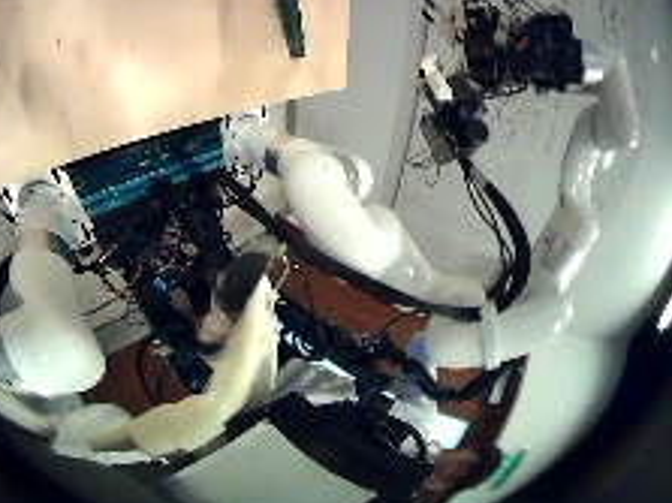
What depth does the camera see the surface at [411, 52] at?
0.742 m, roughly.
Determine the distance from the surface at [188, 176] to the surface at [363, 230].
Estimated: 0.384 m.
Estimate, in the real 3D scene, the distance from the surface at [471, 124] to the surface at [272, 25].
Estimated: 0.430 m.
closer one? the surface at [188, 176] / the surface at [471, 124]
The surface at [471, 124] is nearer.
